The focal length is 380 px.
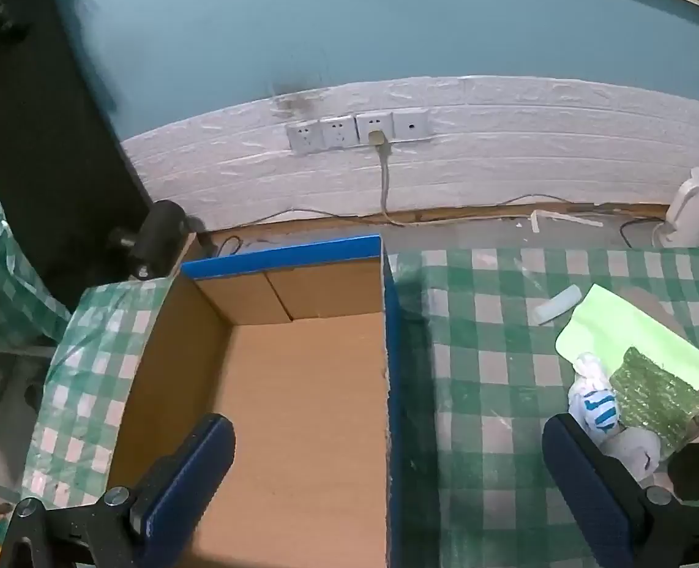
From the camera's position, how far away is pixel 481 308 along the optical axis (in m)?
0.390

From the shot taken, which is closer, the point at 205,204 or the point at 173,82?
the point at 173,82

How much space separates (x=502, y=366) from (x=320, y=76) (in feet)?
2.380

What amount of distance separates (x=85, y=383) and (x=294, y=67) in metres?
0.744

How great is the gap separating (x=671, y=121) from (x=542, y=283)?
813 millimetres

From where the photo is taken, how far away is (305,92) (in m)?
0.794

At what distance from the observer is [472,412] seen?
0.318m

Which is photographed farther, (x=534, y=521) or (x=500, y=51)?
(x=500, y=51)

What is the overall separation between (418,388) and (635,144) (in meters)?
0.945

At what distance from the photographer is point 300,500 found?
305 mm

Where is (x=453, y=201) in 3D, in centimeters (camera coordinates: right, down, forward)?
(28.7, -23.4, 100.3)

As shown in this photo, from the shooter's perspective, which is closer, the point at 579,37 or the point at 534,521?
the point at 534,521

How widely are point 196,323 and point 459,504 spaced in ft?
1.079

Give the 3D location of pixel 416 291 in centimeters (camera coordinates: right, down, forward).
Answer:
(7.4, 0.8, 41.4)

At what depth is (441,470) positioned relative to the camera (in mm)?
283

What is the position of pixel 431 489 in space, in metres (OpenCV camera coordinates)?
(0.066, 0.174, 0.278)

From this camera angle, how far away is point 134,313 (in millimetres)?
508

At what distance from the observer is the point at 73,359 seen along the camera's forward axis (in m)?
0.463

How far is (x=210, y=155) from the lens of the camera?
36.93 inches

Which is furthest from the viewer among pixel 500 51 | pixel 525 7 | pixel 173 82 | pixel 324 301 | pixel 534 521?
pixel 173 82

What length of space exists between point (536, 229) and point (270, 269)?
2.773 ft

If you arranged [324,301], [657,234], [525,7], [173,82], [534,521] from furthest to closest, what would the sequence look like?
[657,234], [173,82], [525,7], [324,301], [534,521]

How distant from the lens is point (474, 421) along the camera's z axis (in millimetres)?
312
